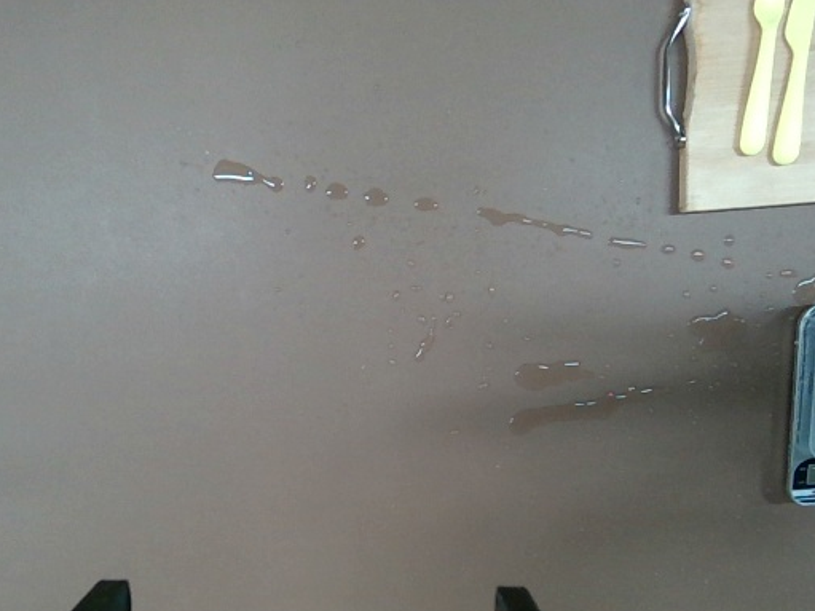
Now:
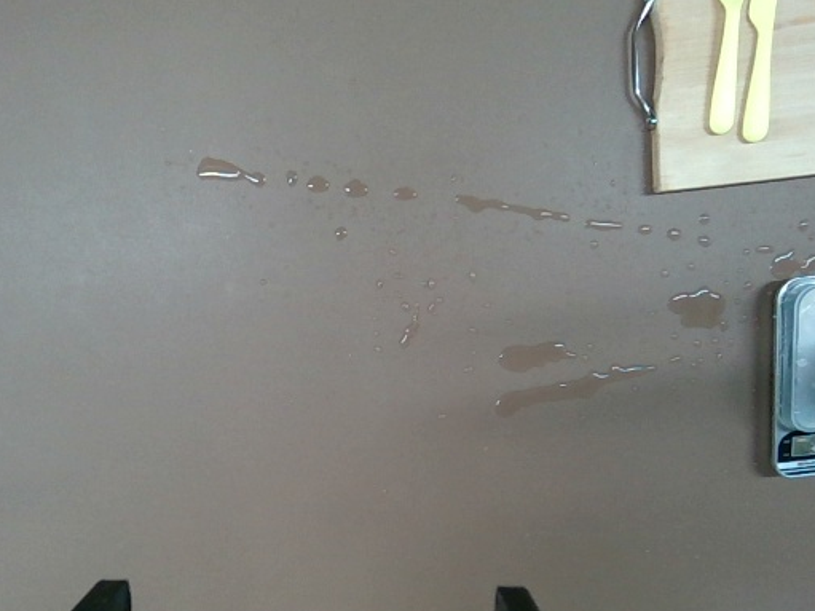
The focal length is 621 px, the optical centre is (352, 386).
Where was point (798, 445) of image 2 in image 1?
[813, 473]
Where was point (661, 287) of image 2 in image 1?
[682, 309]
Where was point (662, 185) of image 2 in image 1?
[688, 205]
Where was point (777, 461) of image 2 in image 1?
[792, 488]
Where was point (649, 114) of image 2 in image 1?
[679, 132]
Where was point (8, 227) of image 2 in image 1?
[15, 224]
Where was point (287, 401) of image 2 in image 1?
[297, 411]
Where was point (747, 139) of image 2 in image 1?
[777, 161]
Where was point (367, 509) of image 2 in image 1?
[374, 524]
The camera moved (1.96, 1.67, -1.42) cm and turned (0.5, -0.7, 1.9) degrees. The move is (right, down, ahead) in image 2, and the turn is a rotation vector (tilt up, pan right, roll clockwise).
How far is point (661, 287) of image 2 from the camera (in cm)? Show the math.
Same point in image 1: (682, 309)
Lens distortion: small
Corrected for the turn = (682, 309) rotated by (-0.5, 0.7, -1.9) degrees = (689, 303)
Shift in x = 689 - 661 = 28 px
Pixels from centre = 689 - 352 = 337 px
Depth = (focal length * move right - pixels from centre * move ahead) / shift = (621 * 1.96 - 337 * (-1.42)) / 28 = (1217.16 - (-478.54)) / 28 = 1695.7 / 28 = 60.6 cm
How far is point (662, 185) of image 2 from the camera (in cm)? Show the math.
Same point in image 1: (688, 205)
Lens distortion: small
Corrected for the turn = (688, 205) rotated by (-0.5, 0.7, -1.9) degrees = (691, 198)
Shift in x = 691 - 662 = 29 px
Pixels from centre = 691 - 352 = 339 px
Depth = (focal length * move right - pixels from centre * move ahead) / shift = (621 * 1.96 - 339 * (-1.42)) / 29 = (1217.16 - (-481.38)) / 29 = 1698.54 / 29 = 58.6 cm
